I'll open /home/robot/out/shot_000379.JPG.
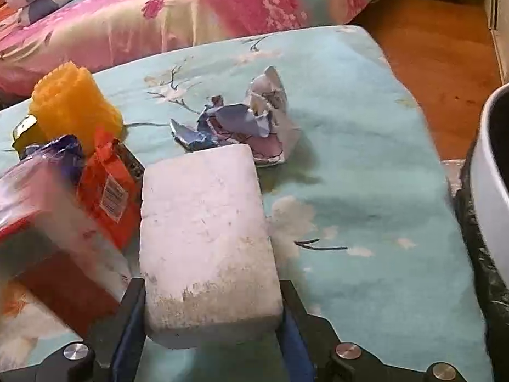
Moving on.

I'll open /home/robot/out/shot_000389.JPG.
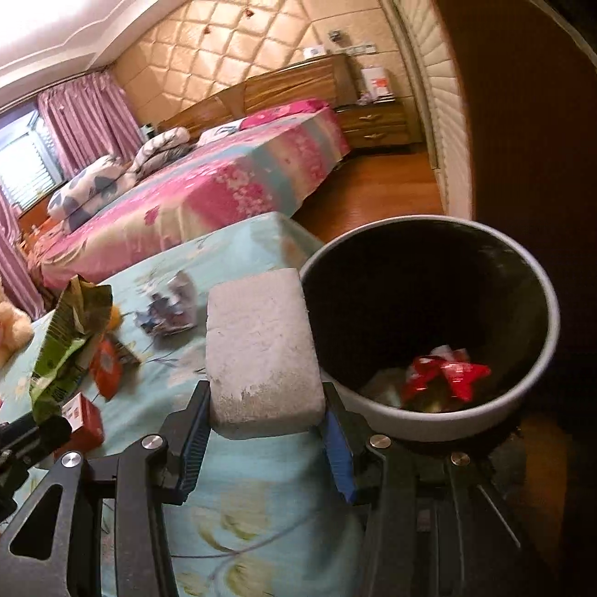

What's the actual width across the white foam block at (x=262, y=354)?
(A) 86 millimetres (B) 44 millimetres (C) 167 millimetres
B

